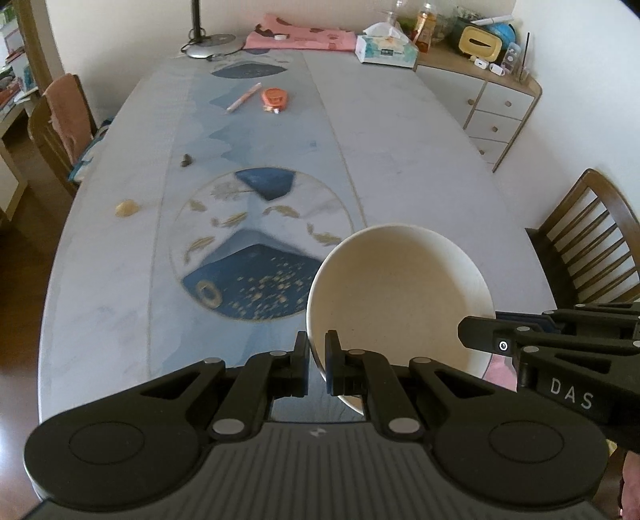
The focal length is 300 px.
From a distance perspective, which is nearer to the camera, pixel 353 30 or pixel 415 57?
pixel 415 57

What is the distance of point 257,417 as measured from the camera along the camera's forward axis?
2.48 inches

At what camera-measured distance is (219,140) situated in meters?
0.477

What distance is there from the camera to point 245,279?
1.161ft

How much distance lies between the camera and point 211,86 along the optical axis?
0.580 metres

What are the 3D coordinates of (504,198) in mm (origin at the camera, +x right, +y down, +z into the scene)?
(354, -128, 474)

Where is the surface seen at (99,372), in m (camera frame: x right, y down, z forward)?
(-0.261, 0.128, 0.273)

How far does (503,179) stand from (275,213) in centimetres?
124.9

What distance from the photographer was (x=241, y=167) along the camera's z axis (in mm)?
445

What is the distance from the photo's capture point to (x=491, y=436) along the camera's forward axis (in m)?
0.050

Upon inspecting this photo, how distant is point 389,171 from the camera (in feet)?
1.542

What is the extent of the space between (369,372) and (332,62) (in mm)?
837

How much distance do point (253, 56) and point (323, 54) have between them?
202mm

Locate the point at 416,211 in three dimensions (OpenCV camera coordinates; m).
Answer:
(0.151, -0.082, 0.431)

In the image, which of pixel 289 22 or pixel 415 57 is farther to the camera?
pixel 289 22

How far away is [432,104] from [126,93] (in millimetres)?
1133

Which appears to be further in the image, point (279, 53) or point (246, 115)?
point (279, 53)

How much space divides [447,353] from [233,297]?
9.80 inches

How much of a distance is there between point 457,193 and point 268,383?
48.3 cm

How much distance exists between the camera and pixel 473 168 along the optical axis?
0.504 m

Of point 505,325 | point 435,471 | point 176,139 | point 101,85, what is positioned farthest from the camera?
point 101,85

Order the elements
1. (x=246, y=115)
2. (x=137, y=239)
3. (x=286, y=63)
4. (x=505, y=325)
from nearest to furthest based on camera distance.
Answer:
(x=505, y=325)
(x=137, y=239)
(x=246, y=115)
(x=286, y=63)

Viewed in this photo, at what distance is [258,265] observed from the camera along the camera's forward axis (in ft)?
1.195
